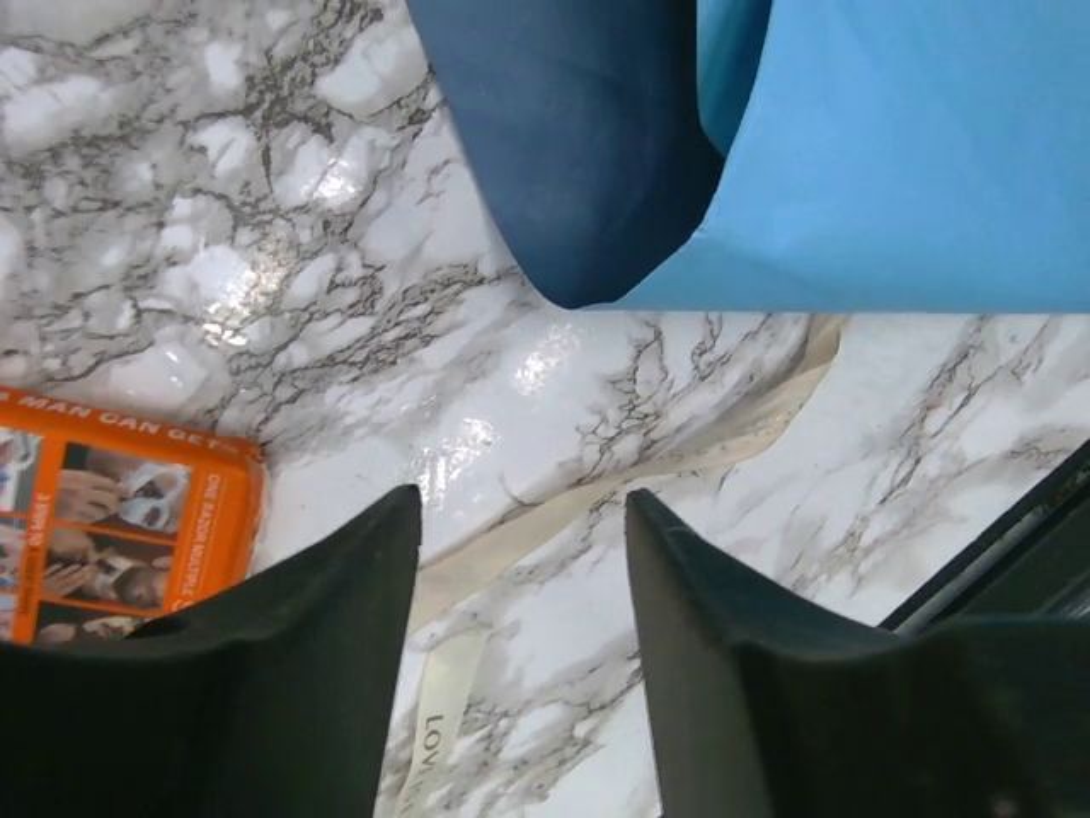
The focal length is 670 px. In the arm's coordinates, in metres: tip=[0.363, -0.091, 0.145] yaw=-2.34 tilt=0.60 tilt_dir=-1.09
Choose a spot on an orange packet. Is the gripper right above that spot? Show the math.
Orange packet: at (130, 515)
Going straight down, the gripper lands at: (469, 369)
Error right in the image ≈ -0.124 m
Error up in the image ≈ -0.040 m
Image right, in the arm's axes = (cos(yaw), sin(yaw)) = (cos(-2.34), sin(-2.34)) = (-0.696, -0.718)
Image up, in the arm's axes = (-sin(yaw), cos(yaw)) = (0.718, -0.696)
Move = error right × image right + error up × image up = -0.124 × (-0.696, -0.718) + (-0.040) × (0.718, -0.696) = (0.058, 0.117) m
Goal = tip + move = (0.363, -0.091) + (0.058, 0.117) = (0.421, 0.026) m
Length of the move = √(0.058² + 0.117²) = 0.131 m
Lined up (within 0.02 m)? 0.131 ≥ 0.02, so no
